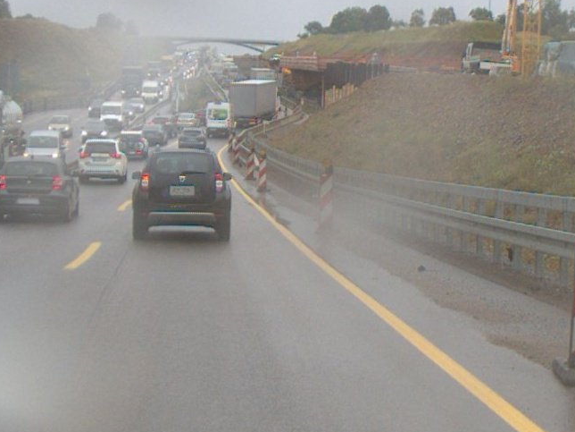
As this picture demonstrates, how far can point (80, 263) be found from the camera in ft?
66.7

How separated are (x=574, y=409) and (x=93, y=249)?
13774mm

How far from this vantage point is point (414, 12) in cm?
2993

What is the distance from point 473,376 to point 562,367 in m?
0.66

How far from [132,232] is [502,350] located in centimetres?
1539

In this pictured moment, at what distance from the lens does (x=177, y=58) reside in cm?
2518

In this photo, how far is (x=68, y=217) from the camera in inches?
1215

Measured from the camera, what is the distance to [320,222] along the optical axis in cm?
3004

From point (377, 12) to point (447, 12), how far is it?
19386mm

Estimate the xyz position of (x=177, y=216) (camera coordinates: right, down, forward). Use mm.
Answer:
(-1953, 2, 25412)

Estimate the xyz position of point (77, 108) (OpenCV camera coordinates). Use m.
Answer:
(-3.73, -1.81, 25.38)

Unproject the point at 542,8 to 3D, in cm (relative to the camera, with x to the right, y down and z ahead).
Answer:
(187, -145, 1060)

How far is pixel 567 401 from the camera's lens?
10.6m

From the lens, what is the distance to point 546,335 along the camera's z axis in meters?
10.7

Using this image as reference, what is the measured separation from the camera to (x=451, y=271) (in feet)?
35.2

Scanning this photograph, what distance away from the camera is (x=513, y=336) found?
13.0 m
